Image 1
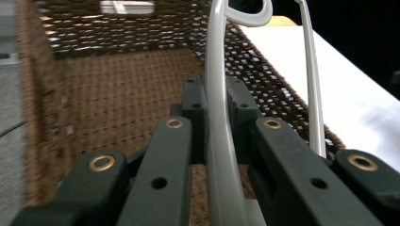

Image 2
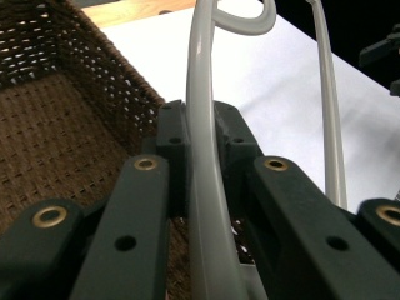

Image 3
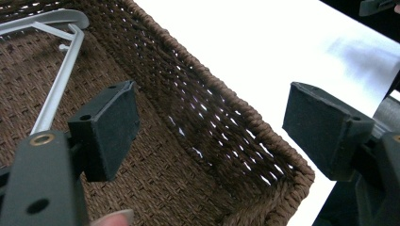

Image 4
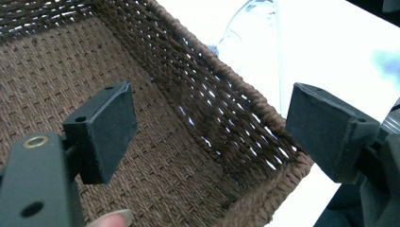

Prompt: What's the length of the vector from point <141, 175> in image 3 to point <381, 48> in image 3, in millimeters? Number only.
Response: 573

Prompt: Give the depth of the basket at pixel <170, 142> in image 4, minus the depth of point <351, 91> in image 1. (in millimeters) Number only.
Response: -306

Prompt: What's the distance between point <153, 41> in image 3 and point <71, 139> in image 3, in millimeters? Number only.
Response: 131

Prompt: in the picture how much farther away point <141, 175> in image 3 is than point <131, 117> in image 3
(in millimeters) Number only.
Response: 113

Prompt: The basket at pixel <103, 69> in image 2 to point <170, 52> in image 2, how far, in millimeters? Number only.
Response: 221

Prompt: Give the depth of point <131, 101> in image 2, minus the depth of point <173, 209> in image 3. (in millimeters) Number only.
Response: 55

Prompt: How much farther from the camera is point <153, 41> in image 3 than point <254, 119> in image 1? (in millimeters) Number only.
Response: 92

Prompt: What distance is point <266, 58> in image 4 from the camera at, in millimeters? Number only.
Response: 352

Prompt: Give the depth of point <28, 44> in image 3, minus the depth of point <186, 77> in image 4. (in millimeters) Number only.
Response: 78

